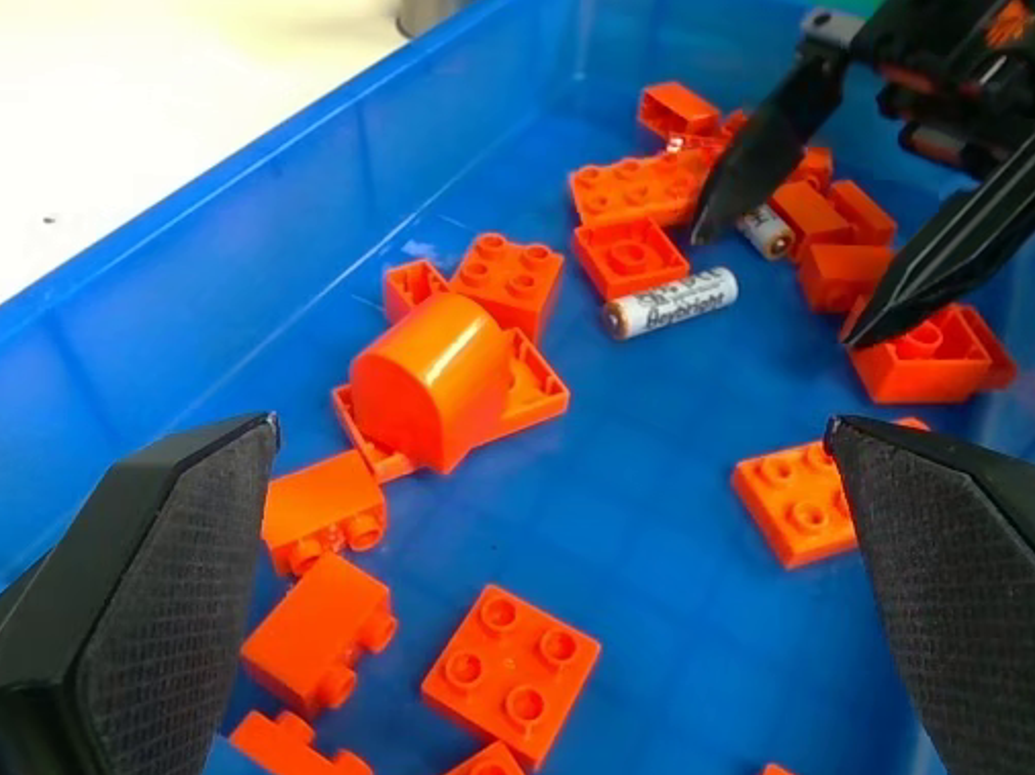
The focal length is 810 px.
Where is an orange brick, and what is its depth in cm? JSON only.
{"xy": [510, 673], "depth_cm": 17.7}
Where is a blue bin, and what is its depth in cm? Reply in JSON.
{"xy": [232, 303], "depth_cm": 23.4}
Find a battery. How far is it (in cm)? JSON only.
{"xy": [700, 293], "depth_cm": 26.3}
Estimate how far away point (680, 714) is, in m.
0.181
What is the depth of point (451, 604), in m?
0.196
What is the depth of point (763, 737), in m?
0.178
